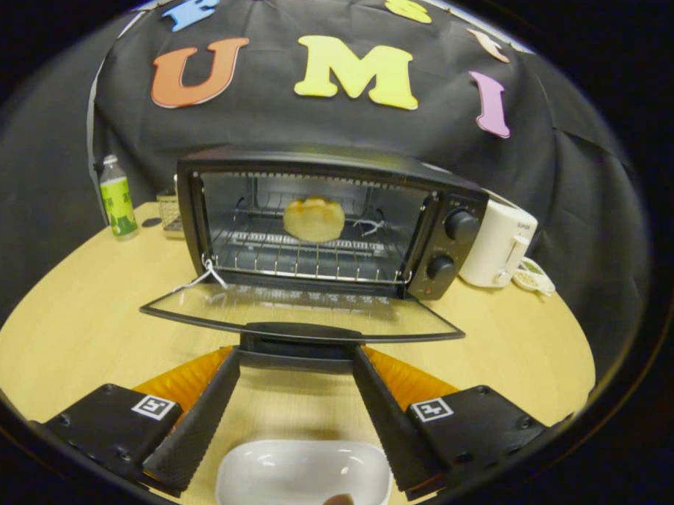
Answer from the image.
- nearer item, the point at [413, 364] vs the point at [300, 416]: the point at [300, 416]
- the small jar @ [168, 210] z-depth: 340 mm
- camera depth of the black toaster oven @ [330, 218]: 234 mm
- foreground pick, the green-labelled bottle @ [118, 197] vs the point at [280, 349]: the point at [280, 349]
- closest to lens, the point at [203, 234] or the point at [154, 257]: the point at [203, 234]
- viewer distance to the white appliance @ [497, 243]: 315 mm
